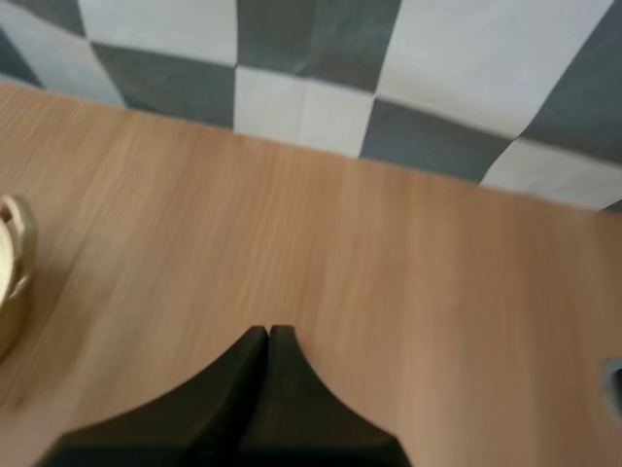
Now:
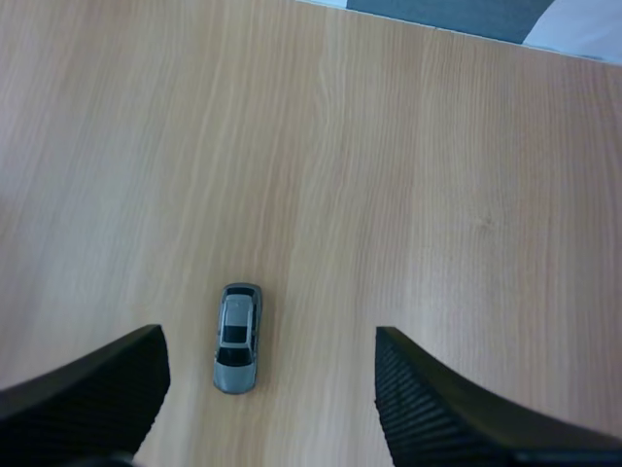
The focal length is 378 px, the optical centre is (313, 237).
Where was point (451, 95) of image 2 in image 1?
[432, 215]
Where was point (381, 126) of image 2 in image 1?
[383, 234]
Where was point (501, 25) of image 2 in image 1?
[464, 172]
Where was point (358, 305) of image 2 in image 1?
[366, 358]
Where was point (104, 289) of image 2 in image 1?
[184, 334]
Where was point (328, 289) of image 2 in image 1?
[344, 345]
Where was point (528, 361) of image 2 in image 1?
[500, 412]
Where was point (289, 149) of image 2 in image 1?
[319, 246]
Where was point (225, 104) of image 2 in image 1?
[277, 215]
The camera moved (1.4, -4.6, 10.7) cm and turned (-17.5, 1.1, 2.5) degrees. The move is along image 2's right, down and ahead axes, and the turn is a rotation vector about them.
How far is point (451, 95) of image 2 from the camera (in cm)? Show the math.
Same point in image 1: (432, 215)
Lens distortion: small
With the camera's turn undone = (432, 215) rotated by (17.5, -1.1, -2.5) degrees = (428, 88)
Disparity in x = 428 - 451 = -23 px
Pixels from centre = 428 - 313 = 115 px
Depth = (focal length · move right - pixels from centre · move ahead) / disparity = (378 · 1.4 - 115 · 10.7) / (-23) = (529.2 - 1230.5) / (-23) = -701.3 / (-23) = 30.5 cm
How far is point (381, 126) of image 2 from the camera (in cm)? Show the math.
Same point in image 1: (383, 234)
Lens distortion: small
With the camera's turn undone = (383, 234) rotated by (17.5, -1.1, -2.5) degrees = (376, 112)
Disparity in y = 112 - 126 = -14 px
Pixels from centre = 112 - 237 = -125 px
Depth = (focal length · move down - pixels from centre · move ahead) / disparity = (378 · (-4.6) - (-125) · 10.7) / (-14) = (-1738.8 - (-1337.5)) / (-14) = -401.3 / (-14) = 28.7 cm
